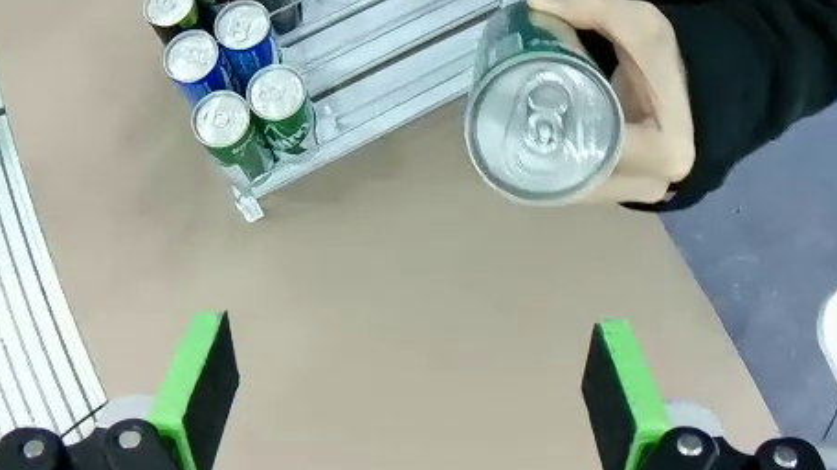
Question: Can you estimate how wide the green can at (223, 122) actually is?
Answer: 0.045 m.

